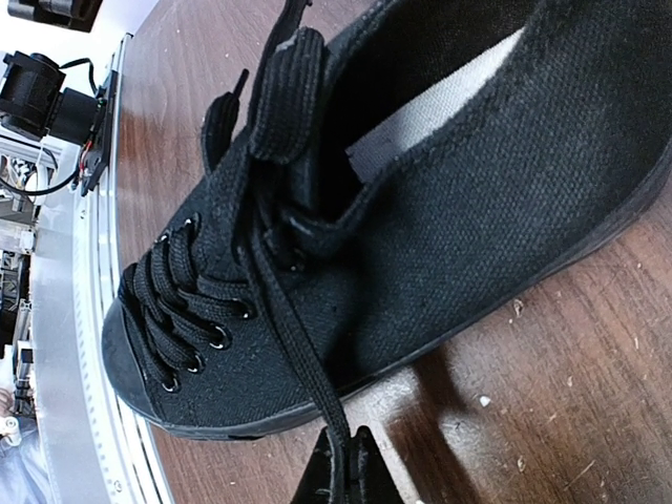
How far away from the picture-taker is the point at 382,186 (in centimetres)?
6.8

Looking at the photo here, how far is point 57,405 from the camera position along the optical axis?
343 mm

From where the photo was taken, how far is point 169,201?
0.210 metres

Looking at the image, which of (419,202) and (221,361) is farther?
(221,361)

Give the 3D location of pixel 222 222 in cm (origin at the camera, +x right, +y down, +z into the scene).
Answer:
(-2.6, -0.6, 7.5)

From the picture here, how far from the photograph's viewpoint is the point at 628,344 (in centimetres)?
7.0

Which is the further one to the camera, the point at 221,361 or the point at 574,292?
the point at 221,361

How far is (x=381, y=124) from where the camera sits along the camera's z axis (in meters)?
0.086

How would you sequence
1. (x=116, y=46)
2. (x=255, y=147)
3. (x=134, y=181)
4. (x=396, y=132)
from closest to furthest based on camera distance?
1. (x=255, y=147)
2. (x=396, y=132)
3. (x=134, y=181)
4. (x=116, y=46)

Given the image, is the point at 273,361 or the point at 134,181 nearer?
the point at 273,361

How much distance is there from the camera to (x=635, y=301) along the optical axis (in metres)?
0.071

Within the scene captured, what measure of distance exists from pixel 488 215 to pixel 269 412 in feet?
0.269

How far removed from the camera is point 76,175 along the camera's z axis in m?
0.366

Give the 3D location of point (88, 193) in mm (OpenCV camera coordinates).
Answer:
(-288, -64, 333)

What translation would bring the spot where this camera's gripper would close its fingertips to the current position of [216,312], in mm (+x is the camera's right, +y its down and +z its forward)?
(-37, -37, 3)

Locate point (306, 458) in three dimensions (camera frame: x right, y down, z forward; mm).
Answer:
(-13, 80, 120)

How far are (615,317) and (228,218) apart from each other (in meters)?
0.100

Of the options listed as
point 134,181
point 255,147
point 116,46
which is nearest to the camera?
point 255,147

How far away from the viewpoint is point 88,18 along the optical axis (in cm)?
8.4

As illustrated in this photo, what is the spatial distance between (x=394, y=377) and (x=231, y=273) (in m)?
0.060

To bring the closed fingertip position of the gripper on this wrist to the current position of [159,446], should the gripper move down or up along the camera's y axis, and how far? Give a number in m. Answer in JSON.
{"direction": "down", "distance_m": 0.070}

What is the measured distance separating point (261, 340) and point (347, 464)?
42mm

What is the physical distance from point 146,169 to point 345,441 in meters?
0.250

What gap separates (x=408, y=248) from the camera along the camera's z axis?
0.227 ft

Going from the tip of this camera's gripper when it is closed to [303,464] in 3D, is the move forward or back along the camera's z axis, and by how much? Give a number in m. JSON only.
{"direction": "forward", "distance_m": 0.028}

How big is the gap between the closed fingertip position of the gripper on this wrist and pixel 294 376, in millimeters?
25
